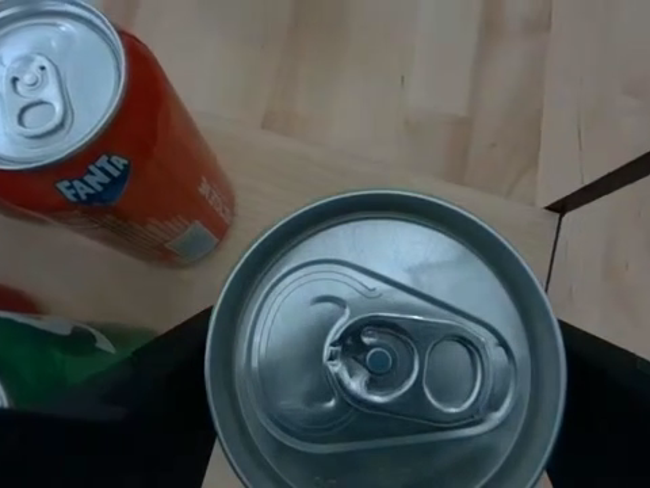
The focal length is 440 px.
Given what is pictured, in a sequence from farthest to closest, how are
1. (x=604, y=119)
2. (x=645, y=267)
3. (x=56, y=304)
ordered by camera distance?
(x=604, y=119) → (x=645, y=267) → (x=56, y=304)

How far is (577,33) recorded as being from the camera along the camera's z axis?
0.319m

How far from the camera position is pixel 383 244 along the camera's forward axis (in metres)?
0.083

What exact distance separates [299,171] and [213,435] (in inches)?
7.12

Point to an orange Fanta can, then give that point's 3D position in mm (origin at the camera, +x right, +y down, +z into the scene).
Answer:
[81, 129], at (-76, -36, 136)

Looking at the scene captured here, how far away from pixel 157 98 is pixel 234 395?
117 mm

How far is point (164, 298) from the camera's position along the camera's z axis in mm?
234

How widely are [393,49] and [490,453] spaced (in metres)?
0.300

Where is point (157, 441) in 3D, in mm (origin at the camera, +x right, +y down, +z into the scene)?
(-25, 30, 65)

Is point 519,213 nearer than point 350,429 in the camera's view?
No

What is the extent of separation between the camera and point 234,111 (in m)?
0.304

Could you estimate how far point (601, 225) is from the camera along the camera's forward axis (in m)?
0.286

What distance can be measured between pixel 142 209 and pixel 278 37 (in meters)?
0.206

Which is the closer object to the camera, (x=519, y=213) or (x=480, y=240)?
(x=480, y=240)

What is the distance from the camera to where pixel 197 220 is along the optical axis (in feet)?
0.675

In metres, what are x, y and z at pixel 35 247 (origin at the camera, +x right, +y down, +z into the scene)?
(-0.159, 0.002, 0.241)

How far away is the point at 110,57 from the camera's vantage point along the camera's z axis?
0.468ft

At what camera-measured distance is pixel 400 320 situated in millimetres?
78
